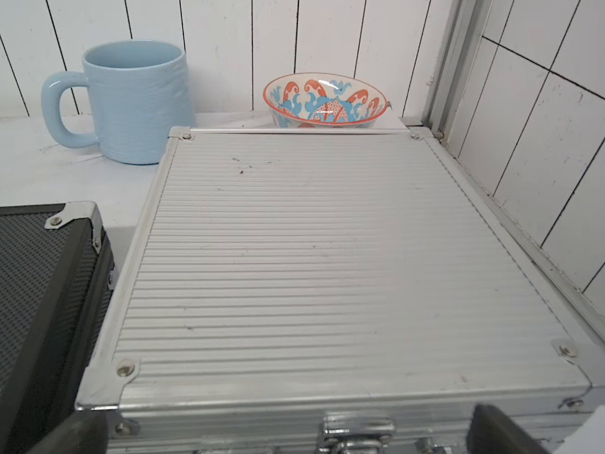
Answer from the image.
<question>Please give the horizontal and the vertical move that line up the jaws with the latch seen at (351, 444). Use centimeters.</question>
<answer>Needs 2.4 cm right and 4.9 cm down to point at the latch seen at (351, 444).</answer>
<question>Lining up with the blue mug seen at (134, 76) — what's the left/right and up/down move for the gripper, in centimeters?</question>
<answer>Just 13.2 cm left and 4.6 cm up.</answer>
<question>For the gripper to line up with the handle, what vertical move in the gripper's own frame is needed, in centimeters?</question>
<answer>The handle is 4.2 cm up.</answer>
